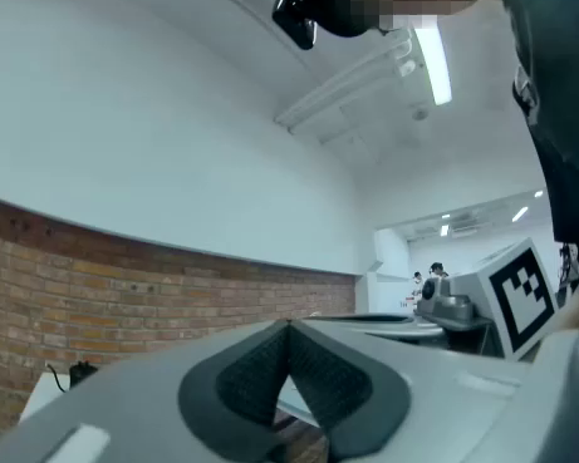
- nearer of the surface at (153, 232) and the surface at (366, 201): The surface at (153, 232)
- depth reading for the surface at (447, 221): 3.02 m
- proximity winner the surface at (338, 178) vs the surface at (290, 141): The surface at (290, 141)
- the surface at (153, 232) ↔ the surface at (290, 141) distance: 1.23 m
